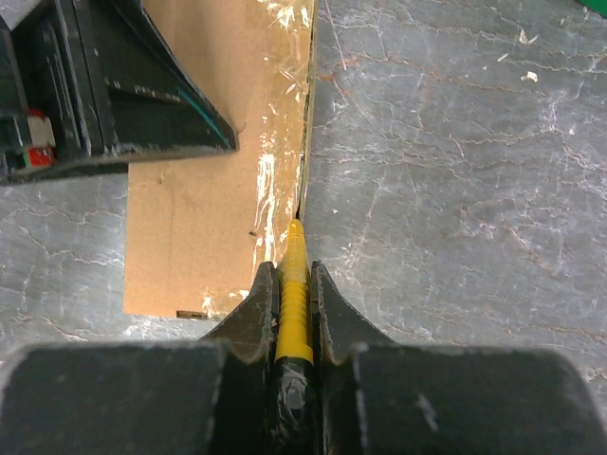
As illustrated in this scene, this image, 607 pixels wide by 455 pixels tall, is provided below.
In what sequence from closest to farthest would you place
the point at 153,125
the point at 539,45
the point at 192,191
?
the point at 153,125 < the point at 192,191 < the point at 539,45

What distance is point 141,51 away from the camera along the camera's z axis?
14.8 cm

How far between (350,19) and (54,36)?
0.177m

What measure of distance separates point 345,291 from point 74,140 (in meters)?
0.186

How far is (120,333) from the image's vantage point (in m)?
0.259

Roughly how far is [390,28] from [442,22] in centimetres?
3.4

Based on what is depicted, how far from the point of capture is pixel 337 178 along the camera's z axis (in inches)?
9.73

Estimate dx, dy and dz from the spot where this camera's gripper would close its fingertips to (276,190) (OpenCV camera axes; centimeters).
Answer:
(-1.1, -3.8, 4.8)

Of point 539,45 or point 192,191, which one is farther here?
point 539,45

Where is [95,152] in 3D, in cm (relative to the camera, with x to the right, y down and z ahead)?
(-6.7, -2.5, 12.0)

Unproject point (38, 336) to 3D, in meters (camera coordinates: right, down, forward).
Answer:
(-0.186, 0.076, 0.259)

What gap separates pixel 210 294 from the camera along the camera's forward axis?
8.02 inches

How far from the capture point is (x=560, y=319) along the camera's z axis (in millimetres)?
261

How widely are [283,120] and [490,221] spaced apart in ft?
0.521

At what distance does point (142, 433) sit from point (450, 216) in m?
0.249

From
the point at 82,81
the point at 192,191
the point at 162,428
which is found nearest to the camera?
the point at 162,428

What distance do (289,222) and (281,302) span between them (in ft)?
0.299

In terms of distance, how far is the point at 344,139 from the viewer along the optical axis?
0.801 feet

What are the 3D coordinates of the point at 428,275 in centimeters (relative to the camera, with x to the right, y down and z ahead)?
(8.7, 3.3, 25.6)

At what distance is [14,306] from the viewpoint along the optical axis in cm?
25.6

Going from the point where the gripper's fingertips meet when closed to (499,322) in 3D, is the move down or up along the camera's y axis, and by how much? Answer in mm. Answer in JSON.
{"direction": "down", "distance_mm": 49}

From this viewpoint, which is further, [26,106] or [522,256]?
[522,256]

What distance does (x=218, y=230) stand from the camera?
0.200 meters

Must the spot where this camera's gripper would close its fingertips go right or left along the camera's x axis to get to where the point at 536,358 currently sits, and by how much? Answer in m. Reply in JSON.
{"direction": "right", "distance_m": 0.024}

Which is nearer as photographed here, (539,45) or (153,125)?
(153,125)

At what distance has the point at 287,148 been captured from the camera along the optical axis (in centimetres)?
19.5

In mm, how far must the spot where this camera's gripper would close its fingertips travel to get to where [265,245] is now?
55
